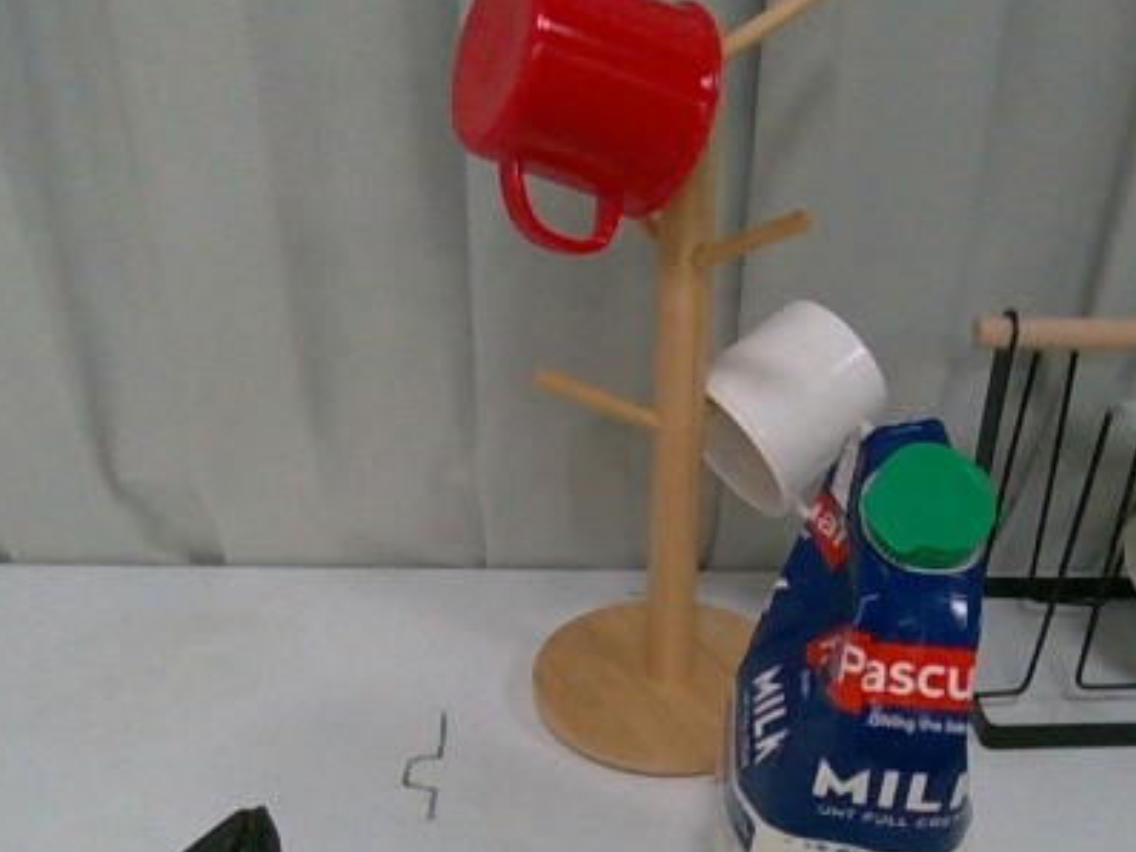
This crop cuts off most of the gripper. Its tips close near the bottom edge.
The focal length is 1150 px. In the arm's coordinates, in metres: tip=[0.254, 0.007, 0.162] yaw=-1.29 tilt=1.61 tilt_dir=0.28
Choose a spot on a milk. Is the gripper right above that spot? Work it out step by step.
Milk: at (845, 793)
Spot straight below the gripper: below the picture
Gap right in the picture ≈ 0.053 m
Gap up in the picture ≈ 0.151 m
Picture right, in the arm's axes = (cos(yaw), sin(yaw)) = (cos(-1.29), sin(-1.29)) = (0.277, -0.961)
Picture up, in the arm's axes = (-sin(yaw), cos(yaw)) = (0.961, 0.277)
Move = gap right · picture right + gap up · picture up = 0.053 · (0.277, -0.961) + 0.151 · (0.961, 0.277) = (0.160, -0.009) m
Goal = tip + move = (0.254, 0.007) + (0.160, -0.009) = (0.414, -0.002) m
Distance to move = √(0.160² + (-0.009)²) = 0.160 m
Lined up (within 0.02 m)? 0.160 ≥ 0.02, so no
